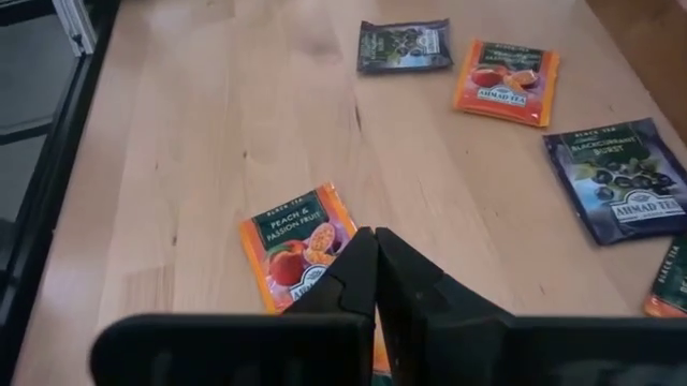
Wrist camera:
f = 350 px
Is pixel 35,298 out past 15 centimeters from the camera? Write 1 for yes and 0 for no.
1

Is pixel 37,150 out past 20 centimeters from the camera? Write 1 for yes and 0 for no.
1

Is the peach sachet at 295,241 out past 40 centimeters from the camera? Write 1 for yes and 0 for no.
0

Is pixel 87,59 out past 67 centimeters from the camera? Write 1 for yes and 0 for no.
0

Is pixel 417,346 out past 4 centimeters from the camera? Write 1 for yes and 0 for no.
1

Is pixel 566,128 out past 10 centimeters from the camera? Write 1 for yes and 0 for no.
1

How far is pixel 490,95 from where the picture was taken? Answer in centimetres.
24.7 centimeters

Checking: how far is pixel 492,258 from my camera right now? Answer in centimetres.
19.1 centimeters

